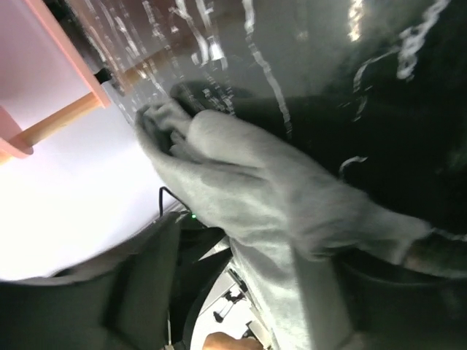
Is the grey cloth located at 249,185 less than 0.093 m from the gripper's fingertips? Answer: yes
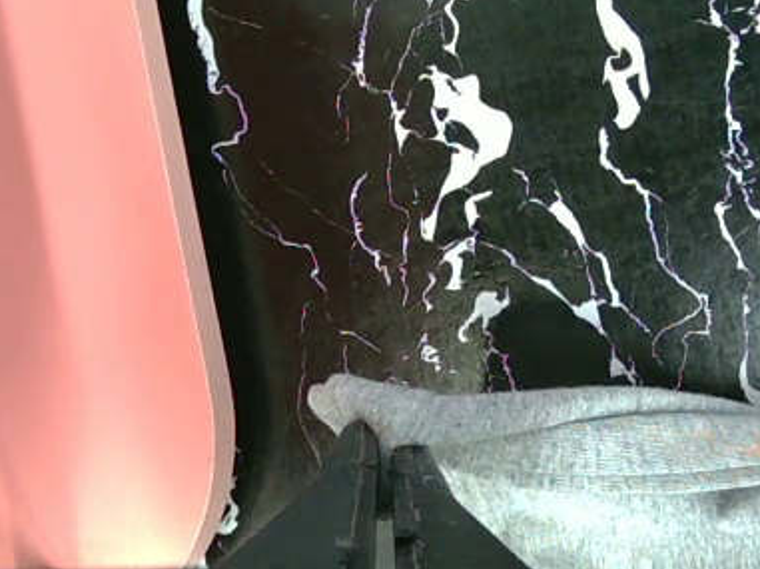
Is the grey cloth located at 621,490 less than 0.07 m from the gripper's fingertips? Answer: no
